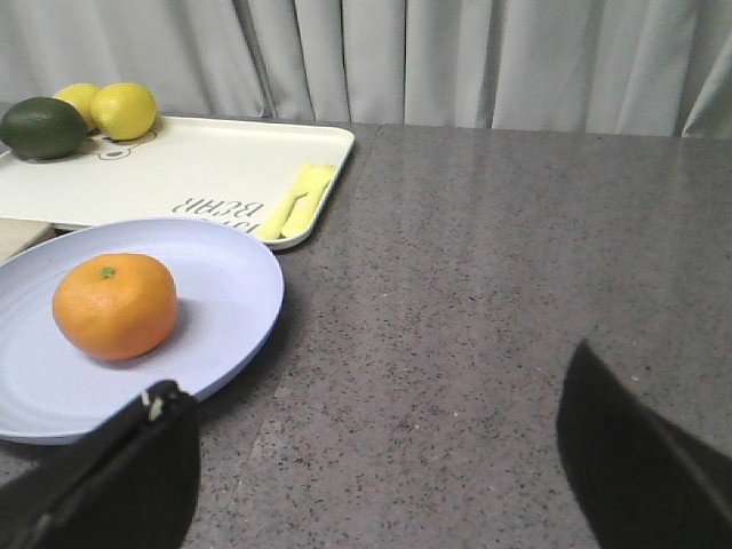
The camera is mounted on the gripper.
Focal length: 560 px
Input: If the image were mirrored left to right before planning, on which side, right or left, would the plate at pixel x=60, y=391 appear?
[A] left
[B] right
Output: B
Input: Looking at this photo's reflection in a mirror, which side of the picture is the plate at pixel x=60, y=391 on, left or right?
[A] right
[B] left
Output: A
